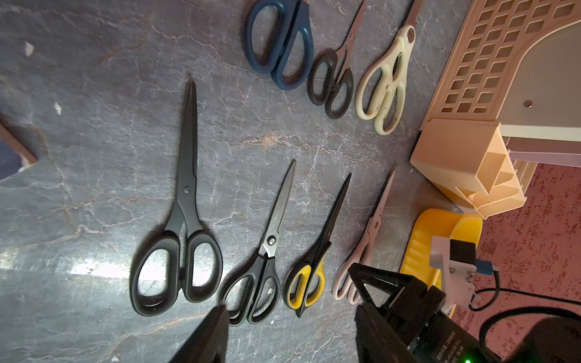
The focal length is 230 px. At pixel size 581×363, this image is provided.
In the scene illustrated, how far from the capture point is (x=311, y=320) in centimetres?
31.9

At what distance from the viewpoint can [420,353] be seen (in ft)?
0.719

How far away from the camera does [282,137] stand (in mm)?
226

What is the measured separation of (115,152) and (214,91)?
0.080 metres

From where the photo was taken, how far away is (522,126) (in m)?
0.279

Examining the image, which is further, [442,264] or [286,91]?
[442,264]

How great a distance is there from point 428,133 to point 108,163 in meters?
0.387

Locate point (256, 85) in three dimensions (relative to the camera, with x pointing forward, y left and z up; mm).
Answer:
(200, 29, 78)

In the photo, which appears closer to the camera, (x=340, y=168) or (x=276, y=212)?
(x=276, y=212)

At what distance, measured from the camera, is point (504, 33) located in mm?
312

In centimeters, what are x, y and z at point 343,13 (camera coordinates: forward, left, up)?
(23.3, -5.3, 15.8)

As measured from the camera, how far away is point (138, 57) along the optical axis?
151 mm

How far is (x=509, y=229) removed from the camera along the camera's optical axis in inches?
25.22

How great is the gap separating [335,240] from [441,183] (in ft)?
0.749

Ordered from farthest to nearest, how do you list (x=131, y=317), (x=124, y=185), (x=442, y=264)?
(x=442, y=264)
(x=131, y=317)
(x=124, y=185)

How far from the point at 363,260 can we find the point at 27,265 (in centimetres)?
35.0

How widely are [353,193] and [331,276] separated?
115mm

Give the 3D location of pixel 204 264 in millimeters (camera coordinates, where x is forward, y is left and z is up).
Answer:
(210, 79, -72)

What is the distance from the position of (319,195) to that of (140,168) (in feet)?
0.590

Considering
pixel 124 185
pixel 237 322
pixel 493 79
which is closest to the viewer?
pixel 124 185

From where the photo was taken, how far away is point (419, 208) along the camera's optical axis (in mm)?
425

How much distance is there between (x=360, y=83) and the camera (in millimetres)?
263
